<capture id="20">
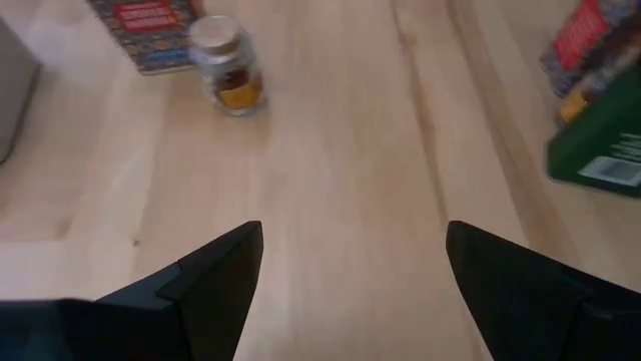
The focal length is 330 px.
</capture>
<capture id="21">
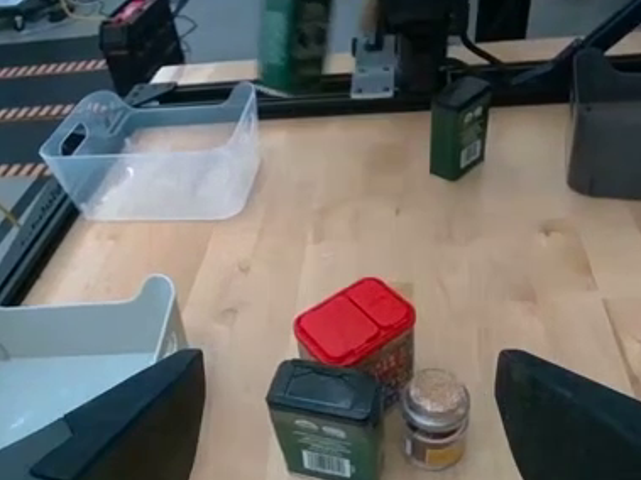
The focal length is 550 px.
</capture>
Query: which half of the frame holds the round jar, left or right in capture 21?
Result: Right.
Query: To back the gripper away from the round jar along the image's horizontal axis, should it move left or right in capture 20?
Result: Right.
